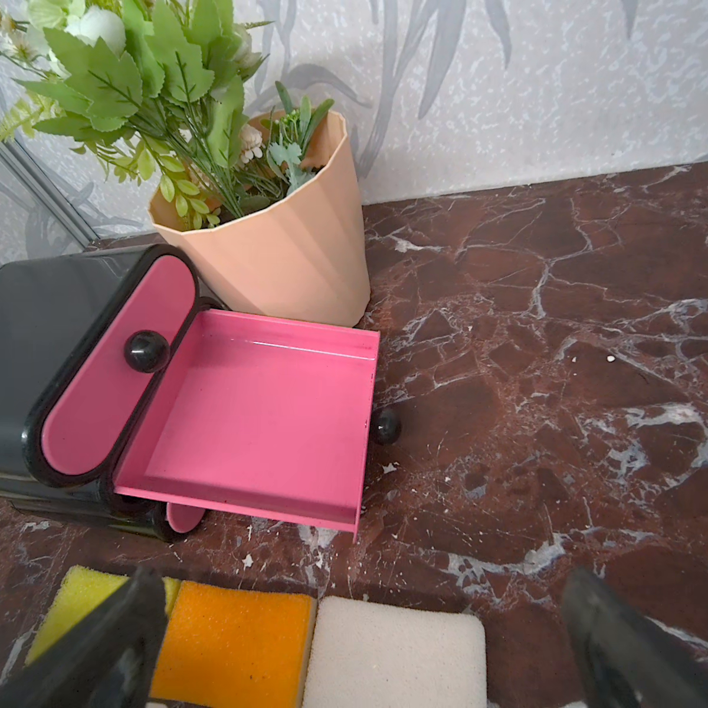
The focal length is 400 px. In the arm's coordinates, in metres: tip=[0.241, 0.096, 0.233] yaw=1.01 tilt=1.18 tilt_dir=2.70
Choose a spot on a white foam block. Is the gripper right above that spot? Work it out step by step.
White foam block: pixel (390, 655)
Going straight down, the gripper lands at: (454, 664)
Offset right in the image ≈ -0.040 m
Offset up in the image ≈ 0.005 m
Image right, in the arm's axes = (cos(yaw), sin(yaw)) = (cos(1.01), sin(1.01)) = (0.532, 0.847)
Image up, in the arm's axes = (-sin(yaw), cos(yaw)) = (-0.847, 0.532)
Move = offset right × image right + offset up × image up = -0.040 × (0.532, 0.847) + 0.005 × (-0.847, 0.532) = (-0.026, -0.031) m
Goal = tip + move = (0.241, 0.096) + (-0.026, -0.031) = (0.215, 0.065) m
Distance to move = √((-0.026)² + (-0.031)²) = 0.040 m
Lined up (within 0.02 m)? 0.040 ≥ 0.02, so no
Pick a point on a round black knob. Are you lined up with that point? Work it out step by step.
Round black knob: pixel (146, 347)
Going straight down, the gripper lands at: (454, 664)
Offset right in the image ≈ -0.182 m
Offset up in the image ≈ 0.167 m
Image right, in the arm's axes = (cos(yaw), sin(yaw)) = (cos(1.01), sin(1.01)) = (0.532, 0.847)
Image up, in the arm's axes = (-sin(yaw), cos(yaw)) = (-0.847, 0.532)
Move = offset right × image right + offset up × image up = -0.182 × (0.532, 0.847) + 0.167 × (-0.847, 0.532) = (-0.238, -0.065) m
Goal = tip + move = (0.241, 0.096) + (-0.238, -0.065) = (0.003, 0.031) m
Distance to move = √((-0.238)² + (-0.065)²) = 0.247 m
Lined up (within 0.02 m)? 0.247 ≥ 0.02, so no
